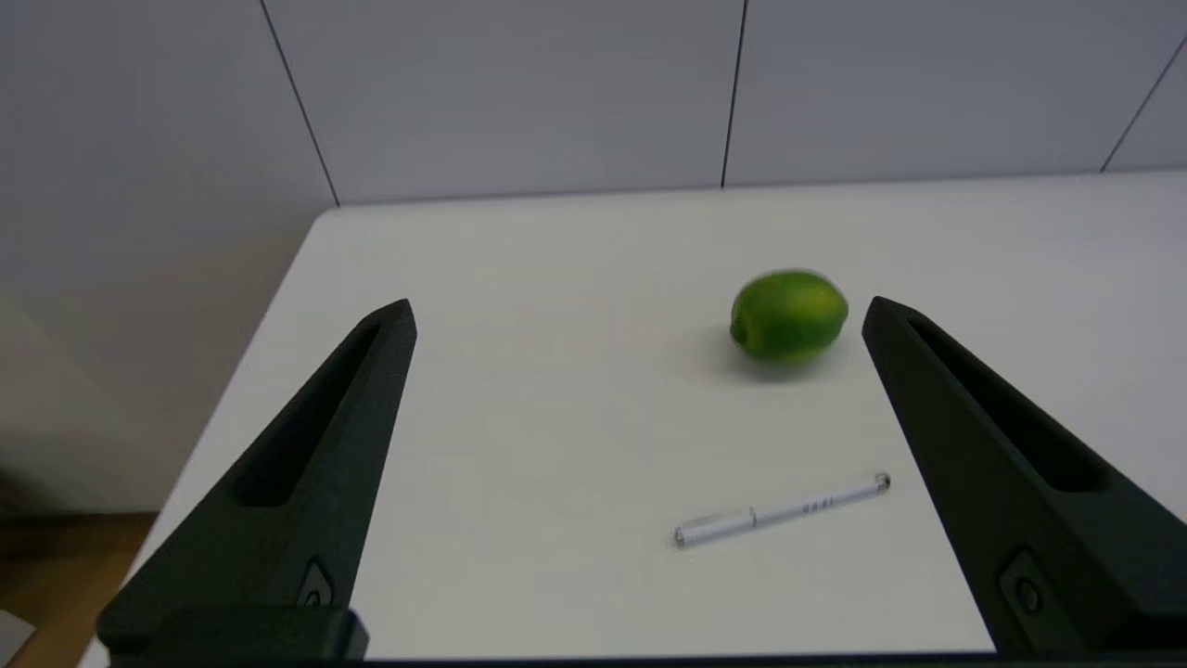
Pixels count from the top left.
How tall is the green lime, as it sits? I'd say 0.065 m.
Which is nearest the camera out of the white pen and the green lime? The white pen is closer to the camera.
